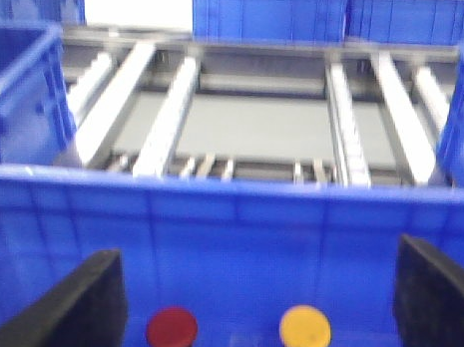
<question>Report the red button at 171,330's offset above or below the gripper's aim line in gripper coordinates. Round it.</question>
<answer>Down: 19 cm.</answer>
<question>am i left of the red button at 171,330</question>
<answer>No.</answer>
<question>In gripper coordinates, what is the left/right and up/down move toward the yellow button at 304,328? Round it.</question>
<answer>Right: 4 cm, then down: 19 cm.</answer>
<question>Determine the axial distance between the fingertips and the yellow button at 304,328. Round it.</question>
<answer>20 cm.</answer>
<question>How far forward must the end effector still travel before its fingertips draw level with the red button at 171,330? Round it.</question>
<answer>20 cm.</answer>
